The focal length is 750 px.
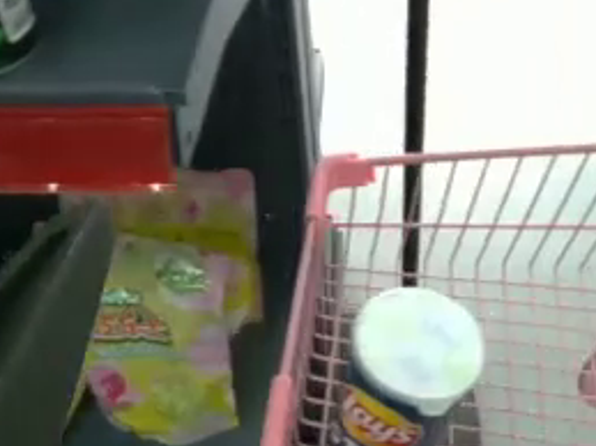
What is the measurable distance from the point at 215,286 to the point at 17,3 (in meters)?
0.278

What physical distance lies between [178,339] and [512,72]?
5.424 feet

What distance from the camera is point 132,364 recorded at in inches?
25.47

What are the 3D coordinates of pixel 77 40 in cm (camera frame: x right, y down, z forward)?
(-11.0, -9.1, 38.6)

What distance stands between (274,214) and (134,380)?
0.730ft

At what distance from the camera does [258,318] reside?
76.9 cm

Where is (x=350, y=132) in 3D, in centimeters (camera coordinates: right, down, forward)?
(13.4, -22.2, 187.6)

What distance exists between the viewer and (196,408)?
0.662 m

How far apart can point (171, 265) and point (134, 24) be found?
0.802 ft

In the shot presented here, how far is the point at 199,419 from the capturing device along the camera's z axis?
673 mm

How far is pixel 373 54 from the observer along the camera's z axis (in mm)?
2068

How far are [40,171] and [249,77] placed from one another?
13.68 inches

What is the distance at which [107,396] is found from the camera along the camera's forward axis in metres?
0.670

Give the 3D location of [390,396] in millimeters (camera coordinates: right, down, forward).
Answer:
(45, 85, 359)

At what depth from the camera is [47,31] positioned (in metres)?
0.395

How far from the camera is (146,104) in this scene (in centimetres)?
34.9

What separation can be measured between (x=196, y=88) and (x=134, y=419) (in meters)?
0.405

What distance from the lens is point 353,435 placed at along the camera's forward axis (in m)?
0.404
